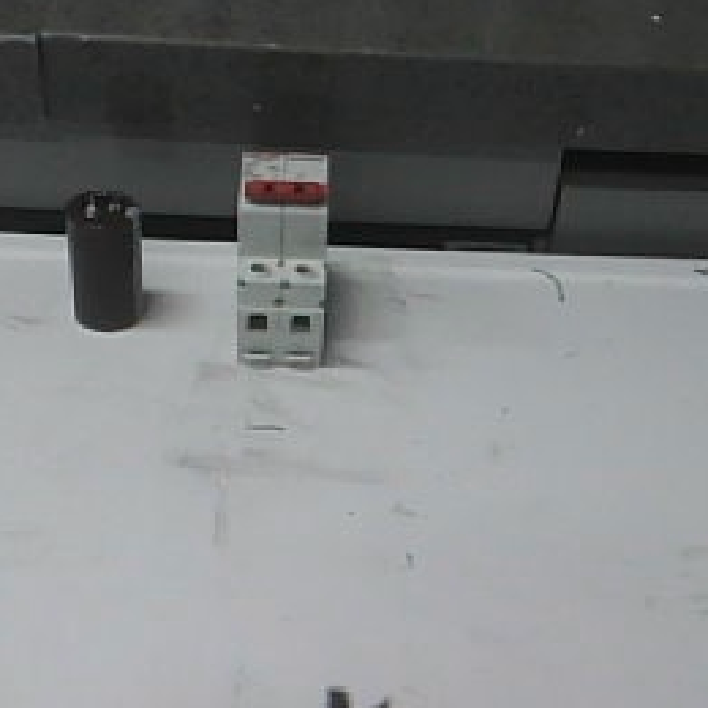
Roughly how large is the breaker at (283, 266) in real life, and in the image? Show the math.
Physical size: about 8.4 cm
Endpoints: (283, 153), (283, 363)
Apparent size = 363 - 153 = 210 px
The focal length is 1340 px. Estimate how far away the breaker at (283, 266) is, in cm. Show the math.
Depth = focal length * physical size / apparent size = 1340 * 8.4 / 210 = 53.6 cm
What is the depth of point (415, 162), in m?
0.604
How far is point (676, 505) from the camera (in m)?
0.497
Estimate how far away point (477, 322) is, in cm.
58.0
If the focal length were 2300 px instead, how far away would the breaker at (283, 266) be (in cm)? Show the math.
Depth = focal length * physical size / apparent size = 2300 * 8.4 / 210 = 92.0 cm
